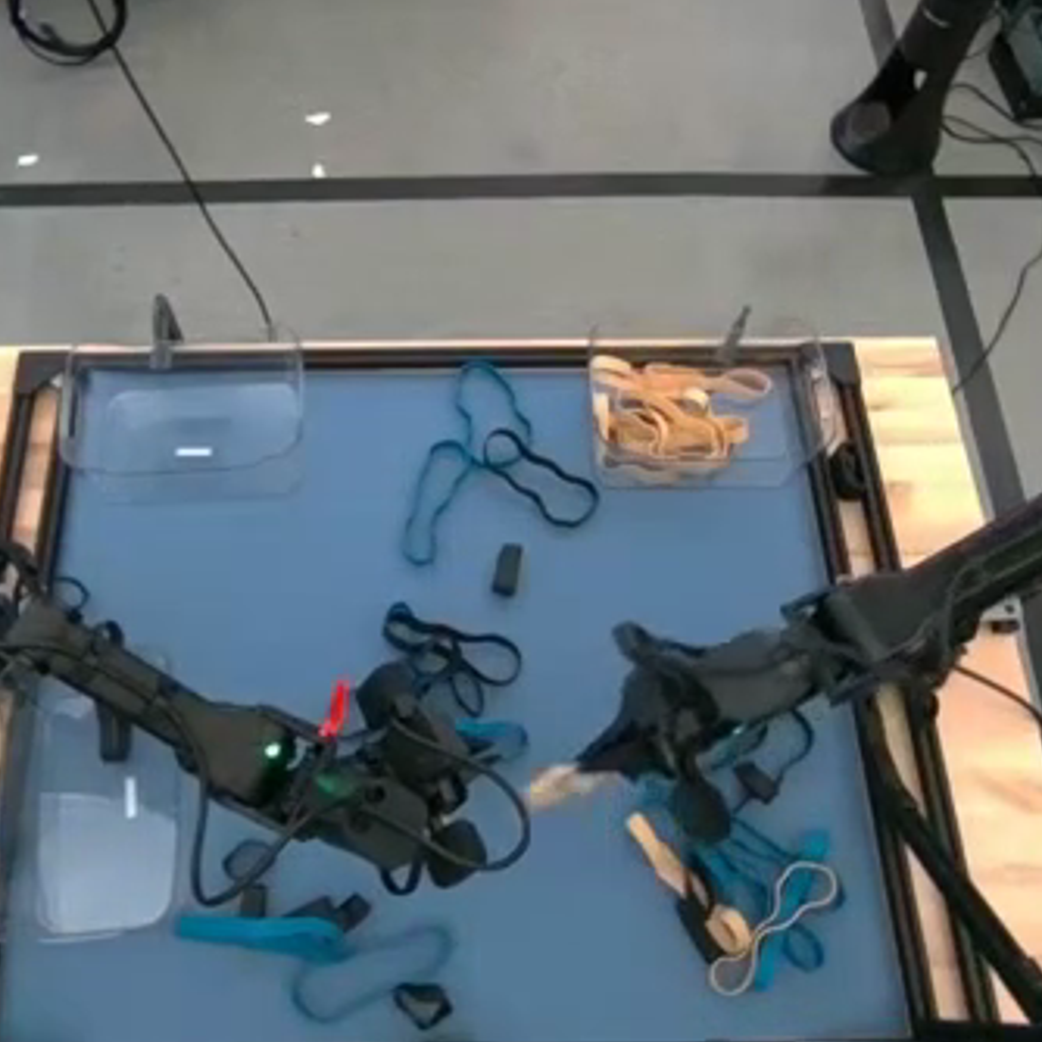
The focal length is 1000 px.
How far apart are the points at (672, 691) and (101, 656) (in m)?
0.415
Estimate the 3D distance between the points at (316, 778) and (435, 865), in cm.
14.6
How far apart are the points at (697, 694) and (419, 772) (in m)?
0.224
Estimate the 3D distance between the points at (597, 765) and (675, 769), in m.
0.068
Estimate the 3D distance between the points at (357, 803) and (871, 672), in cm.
39.1
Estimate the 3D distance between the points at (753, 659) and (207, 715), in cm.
39.2
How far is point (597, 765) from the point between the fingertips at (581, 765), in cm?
2.1
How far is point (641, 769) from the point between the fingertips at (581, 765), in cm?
5.0
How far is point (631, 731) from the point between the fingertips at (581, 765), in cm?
5.3
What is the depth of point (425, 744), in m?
0.779
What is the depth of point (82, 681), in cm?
67.2
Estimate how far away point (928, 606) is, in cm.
72.3
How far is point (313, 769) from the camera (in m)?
0.743
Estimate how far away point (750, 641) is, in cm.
69.8
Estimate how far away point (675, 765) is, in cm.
78.8
